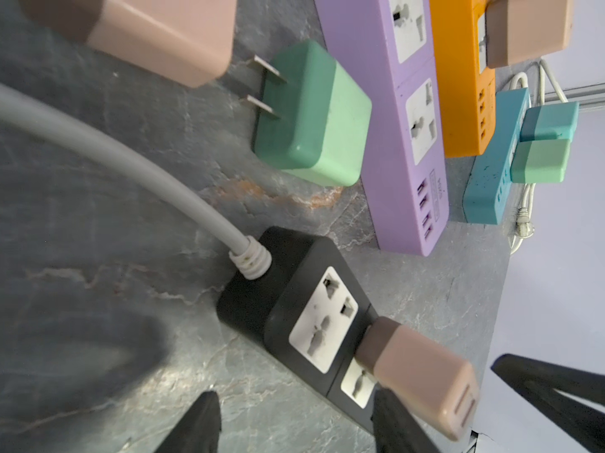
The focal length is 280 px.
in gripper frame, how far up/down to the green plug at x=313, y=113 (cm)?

up 8.2

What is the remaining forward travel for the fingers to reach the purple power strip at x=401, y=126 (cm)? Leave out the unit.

9.0

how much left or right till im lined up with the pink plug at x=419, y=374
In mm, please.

right 55

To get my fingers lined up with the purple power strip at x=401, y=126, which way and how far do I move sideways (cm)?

right 5.7

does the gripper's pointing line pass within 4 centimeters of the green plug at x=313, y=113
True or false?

false

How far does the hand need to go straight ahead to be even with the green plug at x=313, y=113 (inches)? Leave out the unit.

2.1

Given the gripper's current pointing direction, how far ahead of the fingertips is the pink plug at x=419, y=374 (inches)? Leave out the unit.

0.9

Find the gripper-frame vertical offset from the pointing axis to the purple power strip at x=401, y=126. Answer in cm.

up 7.4

